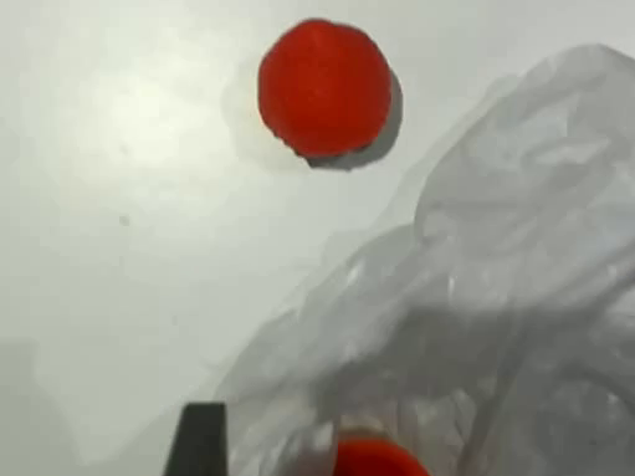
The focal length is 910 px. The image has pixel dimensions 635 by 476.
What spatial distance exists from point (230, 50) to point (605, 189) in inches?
5.66

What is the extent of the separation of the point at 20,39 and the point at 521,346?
0.215 metres

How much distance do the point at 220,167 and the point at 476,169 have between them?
94 millimetres

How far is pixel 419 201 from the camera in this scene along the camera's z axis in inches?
12.88

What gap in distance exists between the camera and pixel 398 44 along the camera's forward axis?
0.336 meters

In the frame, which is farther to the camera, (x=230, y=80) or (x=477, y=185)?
(x=230, y=80)

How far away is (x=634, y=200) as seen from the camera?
270 millimetres

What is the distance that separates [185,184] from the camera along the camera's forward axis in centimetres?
33.9

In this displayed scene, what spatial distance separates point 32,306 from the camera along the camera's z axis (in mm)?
341

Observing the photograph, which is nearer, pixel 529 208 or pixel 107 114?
pixel 529 208

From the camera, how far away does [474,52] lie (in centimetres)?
33.6

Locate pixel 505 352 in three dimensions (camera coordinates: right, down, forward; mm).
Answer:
(68, 42, 332)

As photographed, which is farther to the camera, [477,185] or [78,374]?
[78,374]

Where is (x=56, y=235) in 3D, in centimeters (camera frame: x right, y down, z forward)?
(-9.8, -0.1, 34.0)

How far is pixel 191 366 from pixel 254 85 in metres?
0.107

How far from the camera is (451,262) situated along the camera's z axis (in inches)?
10.39

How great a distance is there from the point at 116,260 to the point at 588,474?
19.2cm

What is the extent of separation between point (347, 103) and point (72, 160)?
11.1 cm

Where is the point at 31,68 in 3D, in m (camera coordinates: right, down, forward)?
(-0.105, -0.062, 0.340)

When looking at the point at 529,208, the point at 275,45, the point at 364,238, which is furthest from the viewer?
the point at 364,238

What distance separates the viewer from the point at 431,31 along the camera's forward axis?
336mm

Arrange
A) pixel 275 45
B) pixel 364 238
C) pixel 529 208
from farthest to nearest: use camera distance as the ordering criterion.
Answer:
pixel 364 238 > pixel 275 45 > pixel 529 208

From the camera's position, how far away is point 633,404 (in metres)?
0.332
